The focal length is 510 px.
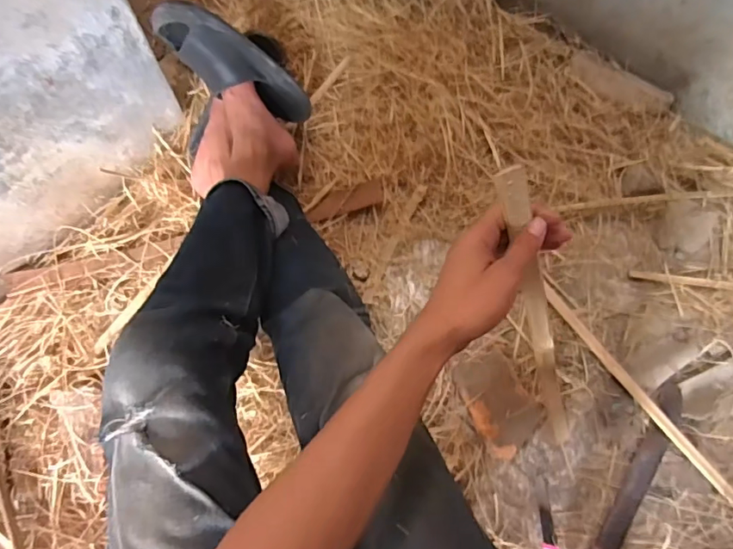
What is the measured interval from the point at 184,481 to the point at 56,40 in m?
0.594

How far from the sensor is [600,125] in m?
0.998

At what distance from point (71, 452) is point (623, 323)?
3.016 ft

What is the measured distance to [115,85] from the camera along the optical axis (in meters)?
0.792

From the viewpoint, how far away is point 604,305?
888 millimetres

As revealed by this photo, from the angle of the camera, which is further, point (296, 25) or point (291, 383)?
point (296, 25)

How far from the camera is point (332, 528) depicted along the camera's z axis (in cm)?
33.3

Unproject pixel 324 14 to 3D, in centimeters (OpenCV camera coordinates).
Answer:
(-8.4, -51.8, 101.9)

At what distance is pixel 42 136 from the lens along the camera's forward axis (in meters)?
0.748

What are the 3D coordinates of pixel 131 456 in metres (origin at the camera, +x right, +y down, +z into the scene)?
(-0.217, 0.168, 0.471)

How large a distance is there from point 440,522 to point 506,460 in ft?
1.187

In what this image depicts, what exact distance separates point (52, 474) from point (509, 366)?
725mm

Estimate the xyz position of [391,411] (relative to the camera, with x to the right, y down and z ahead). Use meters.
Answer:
(0.018, 0.100, 0.374)

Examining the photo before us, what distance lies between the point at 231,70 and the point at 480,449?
2.326 ft

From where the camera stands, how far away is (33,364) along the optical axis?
2.750 feet

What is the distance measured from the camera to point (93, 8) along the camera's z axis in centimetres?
68.8

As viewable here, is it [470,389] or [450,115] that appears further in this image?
[450,115]

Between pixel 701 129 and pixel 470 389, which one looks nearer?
pixel 470 389

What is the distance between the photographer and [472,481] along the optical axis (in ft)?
2.548

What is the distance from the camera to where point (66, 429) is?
0.801m

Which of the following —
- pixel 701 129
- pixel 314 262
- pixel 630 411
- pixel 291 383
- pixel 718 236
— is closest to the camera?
pixel 291 383

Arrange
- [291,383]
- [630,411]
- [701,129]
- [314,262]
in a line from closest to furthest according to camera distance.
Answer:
[291,383] → [314,262] → [630,411] → [701,129]

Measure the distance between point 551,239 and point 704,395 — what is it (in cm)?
57.5
